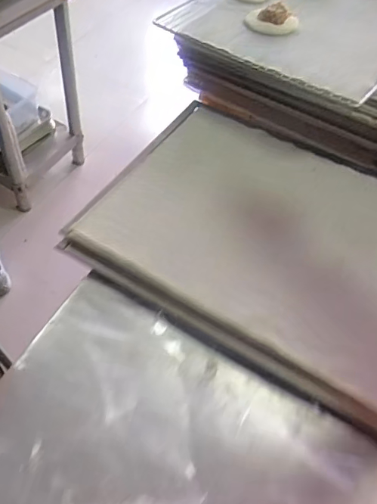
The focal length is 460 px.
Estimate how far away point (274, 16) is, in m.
0.849
